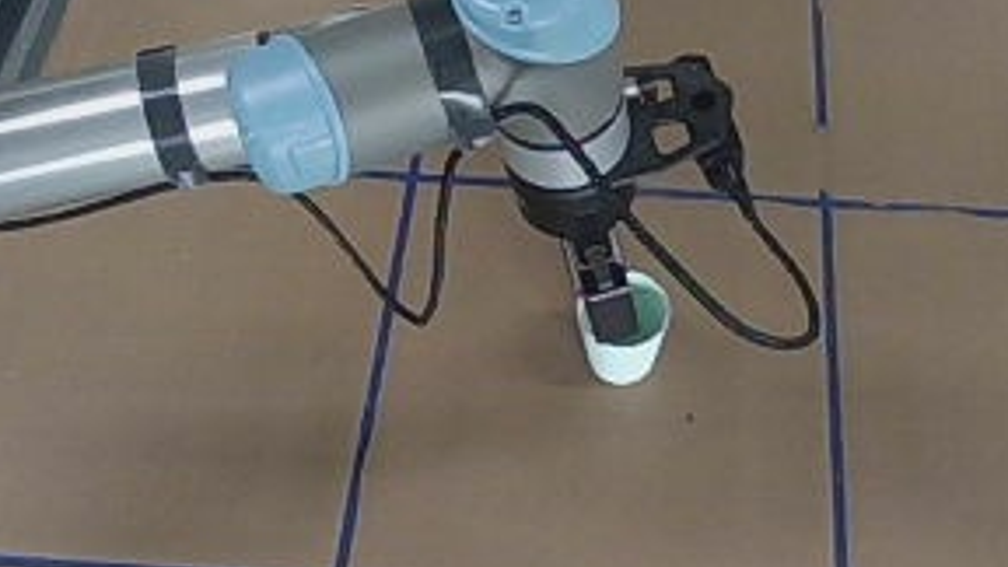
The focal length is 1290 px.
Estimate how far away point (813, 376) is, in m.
1.130
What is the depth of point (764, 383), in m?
1.127
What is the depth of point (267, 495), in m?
1.067
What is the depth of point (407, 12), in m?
0.624
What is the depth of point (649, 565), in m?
1.031
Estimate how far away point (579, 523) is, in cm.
105.3
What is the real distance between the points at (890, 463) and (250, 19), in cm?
79.6
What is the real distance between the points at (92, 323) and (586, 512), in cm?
47.7
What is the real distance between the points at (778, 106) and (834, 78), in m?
0.075
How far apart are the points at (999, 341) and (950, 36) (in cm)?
37.0
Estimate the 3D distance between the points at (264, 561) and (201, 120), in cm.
45.0
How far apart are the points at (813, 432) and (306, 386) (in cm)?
43.9
